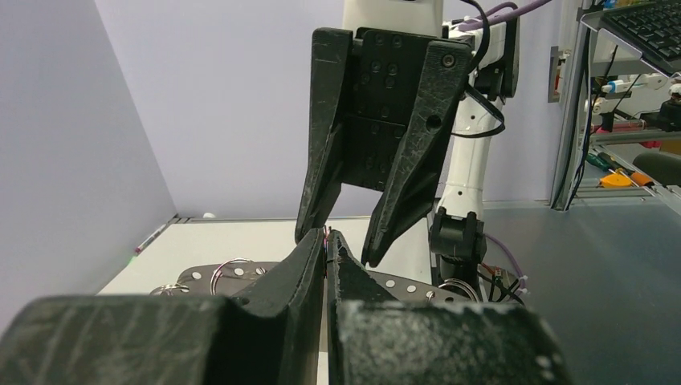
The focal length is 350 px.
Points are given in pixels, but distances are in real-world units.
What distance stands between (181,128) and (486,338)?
1027 millimetres

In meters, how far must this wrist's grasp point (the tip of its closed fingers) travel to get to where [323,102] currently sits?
0.084

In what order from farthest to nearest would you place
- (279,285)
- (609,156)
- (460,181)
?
(609,156) > (460,181) > (279,285)

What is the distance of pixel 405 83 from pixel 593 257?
2.124 feet

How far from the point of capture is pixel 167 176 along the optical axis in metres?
1.024

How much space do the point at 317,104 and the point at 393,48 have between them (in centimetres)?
5.2

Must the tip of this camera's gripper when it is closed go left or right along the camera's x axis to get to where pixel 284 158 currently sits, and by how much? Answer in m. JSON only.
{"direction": "left", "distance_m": 0.137}

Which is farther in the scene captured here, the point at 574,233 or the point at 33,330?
the point at 574,233

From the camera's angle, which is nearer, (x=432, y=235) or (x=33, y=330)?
(x=33, y=330)

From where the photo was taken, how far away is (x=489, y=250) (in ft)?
2.299

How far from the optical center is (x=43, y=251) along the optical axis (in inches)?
27.05

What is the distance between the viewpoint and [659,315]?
512mm

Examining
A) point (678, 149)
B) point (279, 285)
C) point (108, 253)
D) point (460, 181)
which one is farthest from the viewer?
point (678, 149)

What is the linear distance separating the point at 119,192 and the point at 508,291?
90.7 cm

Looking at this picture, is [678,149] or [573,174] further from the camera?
[678,149]

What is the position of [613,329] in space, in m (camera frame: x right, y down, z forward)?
(0.402, 0.194, 0.503)

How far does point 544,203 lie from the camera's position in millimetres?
821

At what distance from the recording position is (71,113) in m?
0.747

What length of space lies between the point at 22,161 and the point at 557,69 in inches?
41.86

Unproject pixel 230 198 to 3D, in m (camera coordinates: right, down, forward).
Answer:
(-0.317, 0.005, 1.017)

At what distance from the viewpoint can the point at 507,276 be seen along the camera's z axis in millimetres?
626

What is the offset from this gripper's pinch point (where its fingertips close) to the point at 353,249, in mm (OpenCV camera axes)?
(39, 99, 625)

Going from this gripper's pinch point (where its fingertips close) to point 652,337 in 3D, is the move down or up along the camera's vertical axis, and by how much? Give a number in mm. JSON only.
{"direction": "down", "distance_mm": 181}

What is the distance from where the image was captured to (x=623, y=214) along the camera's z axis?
742 millimetres

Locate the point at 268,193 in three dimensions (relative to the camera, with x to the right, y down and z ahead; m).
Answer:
(-0.197, -0.009, 0.981)

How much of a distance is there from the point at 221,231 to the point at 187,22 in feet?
1.686

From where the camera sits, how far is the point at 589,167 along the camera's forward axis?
0.965 meters
